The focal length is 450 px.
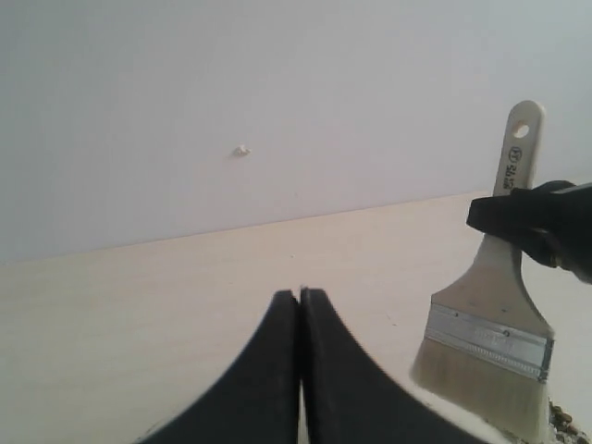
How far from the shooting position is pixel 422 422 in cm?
6.2

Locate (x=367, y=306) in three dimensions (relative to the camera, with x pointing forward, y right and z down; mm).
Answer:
(516, 83, 119)

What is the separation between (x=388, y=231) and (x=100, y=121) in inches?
17.37

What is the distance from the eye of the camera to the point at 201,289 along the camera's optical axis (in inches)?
22.21

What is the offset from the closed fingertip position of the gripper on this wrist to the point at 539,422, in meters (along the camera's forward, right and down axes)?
(0.091, 0.111, 0.070)

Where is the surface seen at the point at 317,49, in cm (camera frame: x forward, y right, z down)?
(65.8, 3.4, -21.9)

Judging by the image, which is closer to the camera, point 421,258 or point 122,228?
point 421,258

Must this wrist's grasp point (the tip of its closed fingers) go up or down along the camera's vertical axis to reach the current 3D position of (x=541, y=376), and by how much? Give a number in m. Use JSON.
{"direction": "down", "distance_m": 0.049}

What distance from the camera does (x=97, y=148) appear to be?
62.3 cm

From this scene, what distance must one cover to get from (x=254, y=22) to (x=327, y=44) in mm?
111

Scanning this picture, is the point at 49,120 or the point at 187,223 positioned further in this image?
the point at 187,223

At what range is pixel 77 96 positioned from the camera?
1.943ft

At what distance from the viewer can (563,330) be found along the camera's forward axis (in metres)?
0.469

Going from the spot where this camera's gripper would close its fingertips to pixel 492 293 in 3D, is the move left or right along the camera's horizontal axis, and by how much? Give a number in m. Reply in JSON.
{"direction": "right", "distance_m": 0.100}

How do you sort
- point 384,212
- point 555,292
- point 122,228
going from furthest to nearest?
point 384,212 > point 122,228 > point 555,292

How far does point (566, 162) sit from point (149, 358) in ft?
2.728

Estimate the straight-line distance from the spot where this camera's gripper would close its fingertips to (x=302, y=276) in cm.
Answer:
46.9

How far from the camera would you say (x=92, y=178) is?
637mm

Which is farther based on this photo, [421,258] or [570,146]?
[570,146]

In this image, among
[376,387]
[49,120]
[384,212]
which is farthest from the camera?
[384,212]

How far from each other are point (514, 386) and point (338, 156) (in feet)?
1.781

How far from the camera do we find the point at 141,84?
1.996 feet

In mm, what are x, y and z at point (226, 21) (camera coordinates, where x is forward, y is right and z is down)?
(608, -90, -239)

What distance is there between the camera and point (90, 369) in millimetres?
439

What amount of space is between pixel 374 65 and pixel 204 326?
45.1cm

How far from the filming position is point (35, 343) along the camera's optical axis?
1.565 ft

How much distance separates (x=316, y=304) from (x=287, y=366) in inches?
1.01
